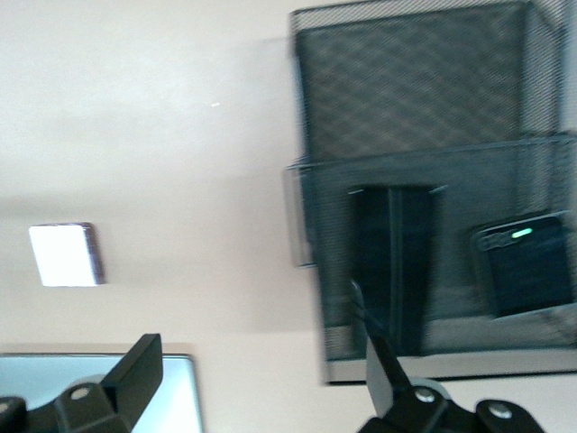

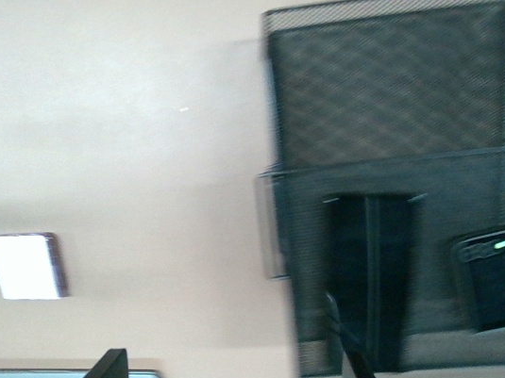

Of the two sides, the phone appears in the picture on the right.
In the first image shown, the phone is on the right.
